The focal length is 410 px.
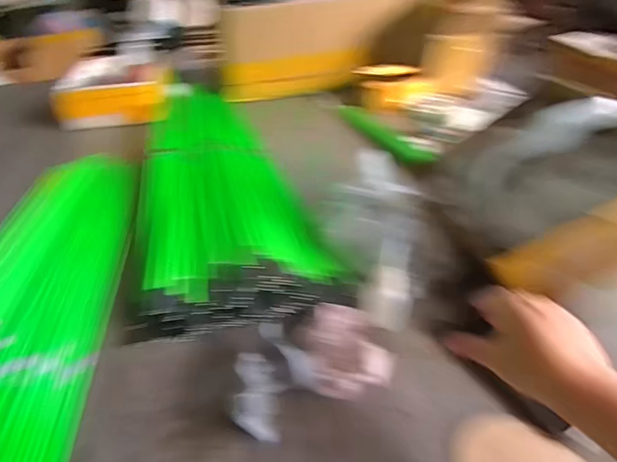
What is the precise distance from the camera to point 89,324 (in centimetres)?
50.4

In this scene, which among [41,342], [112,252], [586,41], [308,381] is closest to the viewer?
[308,381]

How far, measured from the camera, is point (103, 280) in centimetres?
56.3

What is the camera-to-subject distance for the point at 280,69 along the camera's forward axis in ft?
3.66

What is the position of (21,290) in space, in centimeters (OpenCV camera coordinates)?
(-42.4, 8.6, 53.7)

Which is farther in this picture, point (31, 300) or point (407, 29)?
point (407, 29)

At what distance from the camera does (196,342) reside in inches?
18.99

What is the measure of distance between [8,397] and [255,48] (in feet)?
3.26

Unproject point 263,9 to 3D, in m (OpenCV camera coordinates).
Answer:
(-0.123, -0.562, 1.067)

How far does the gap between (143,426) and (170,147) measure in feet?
1.92

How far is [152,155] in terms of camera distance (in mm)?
811

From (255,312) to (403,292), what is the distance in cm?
17.4

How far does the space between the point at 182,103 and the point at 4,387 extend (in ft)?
2.55

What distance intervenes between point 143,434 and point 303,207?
415mm

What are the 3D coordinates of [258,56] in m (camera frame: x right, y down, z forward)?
(-0.143, -0.470, 1.122)

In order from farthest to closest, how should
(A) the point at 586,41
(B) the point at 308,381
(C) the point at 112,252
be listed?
(A) the point at 586,41 → (C) the point at 112,252 → (B) the point at 308,381

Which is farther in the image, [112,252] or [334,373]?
[112,252]

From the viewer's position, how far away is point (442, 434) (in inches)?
16.12

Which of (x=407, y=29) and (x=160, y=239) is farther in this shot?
(x=407, y=29)

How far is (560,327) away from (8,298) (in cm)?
64.4

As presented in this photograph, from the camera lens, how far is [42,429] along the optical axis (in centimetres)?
38.1

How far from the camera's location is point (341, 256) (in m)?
0.57

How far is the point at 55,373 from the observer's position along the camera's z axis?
43.5 cm
